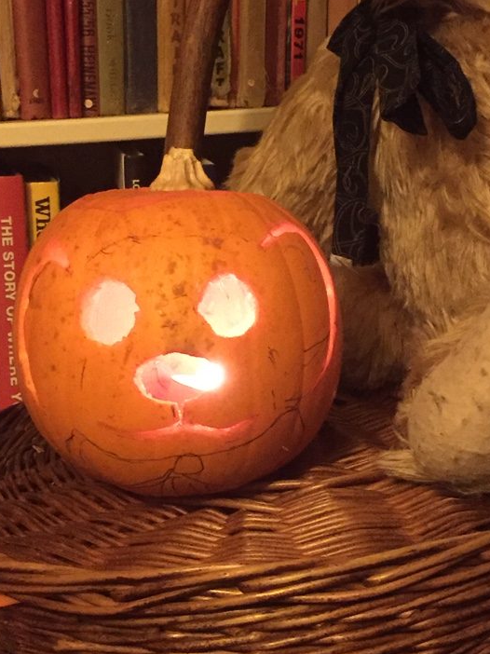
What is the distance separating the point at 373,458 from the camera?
0.64 meters

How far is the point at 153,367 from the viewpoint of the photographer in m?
0.56

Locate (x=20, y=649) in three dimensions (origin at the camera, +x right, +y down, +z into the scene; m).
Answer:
(-0.12, 0.17, 0.58)

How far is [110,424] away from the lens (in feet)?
1.89

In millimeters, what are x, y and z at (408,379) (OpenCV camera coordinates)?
(103, 33, 678)

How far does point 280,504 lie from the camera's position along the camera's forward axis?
0.59 metres

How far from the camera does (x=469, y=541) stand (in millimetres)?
527

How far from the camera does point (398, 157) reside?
0.70 metres

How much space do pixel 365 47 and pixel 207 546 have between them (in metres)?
0.33

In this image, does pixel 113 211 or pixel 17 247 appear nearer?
pixel 113 211

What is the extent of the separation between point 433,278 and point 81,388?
0.79 feet

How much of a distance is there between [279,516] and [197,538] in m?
0.04

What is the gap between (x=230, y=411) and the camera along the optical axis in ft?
1.86

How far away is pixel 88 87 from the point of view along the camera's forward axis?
940 millimetres

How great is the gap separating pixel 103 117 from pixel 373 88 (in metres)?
0.33

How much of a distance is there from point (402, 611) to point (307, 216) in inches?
13.7

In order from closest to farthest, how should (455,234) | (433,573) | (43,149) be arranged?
(433,573) → (455,234) → (43,149)

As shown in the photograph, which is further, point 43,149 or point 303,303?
point 43,149

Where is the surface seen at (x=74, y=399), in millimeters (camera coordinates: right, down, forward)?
(-90, 38, 584)

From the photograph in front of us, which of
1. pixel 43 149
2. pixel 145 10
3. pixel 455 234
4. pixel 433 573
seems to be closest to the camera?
pixel 433 573

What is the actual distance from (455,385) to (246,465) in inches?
4.9

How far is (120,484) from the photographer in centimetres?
61

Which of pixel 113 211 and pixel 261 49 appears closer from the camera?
pixel 113 211
